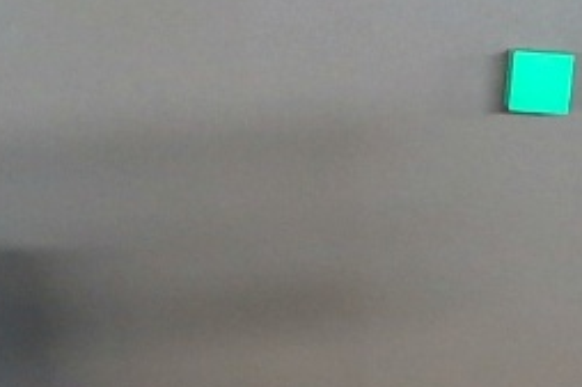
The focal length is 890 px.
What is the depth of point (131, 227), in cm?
58.6
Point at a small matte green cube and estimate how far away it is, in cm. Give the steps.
Pixel: (541, 76)
Edges: (507, 82), (571, 82)
Apparent size = 571 - 507 = 64 px
Actual size ≈ 3.7 cm
Depth = focal length * actual size / apparent size = 890 * 3.7 / 64 = 51.5 cm
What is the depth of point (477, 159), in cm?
56.5
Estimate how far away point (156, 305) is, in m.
0.603
